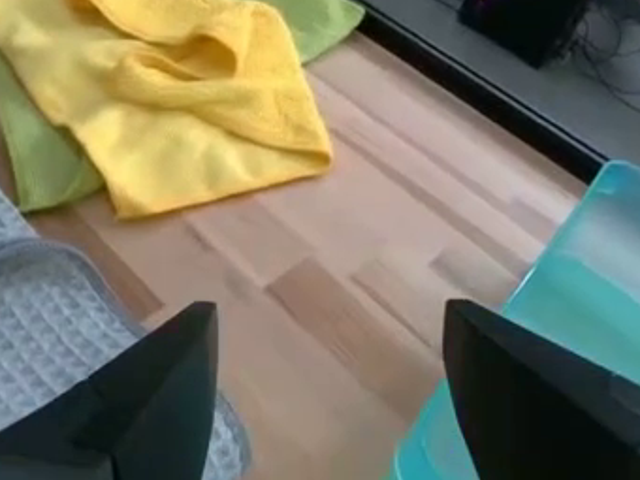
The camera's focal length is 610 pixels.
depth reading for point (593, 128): 98.2 inches.
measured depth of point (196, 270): 11.6 inches.
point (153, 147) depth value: 13.1 inches.
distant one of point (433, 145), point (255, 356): Point (433, 145).
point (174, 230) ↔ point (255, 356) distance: 3.2 inches.
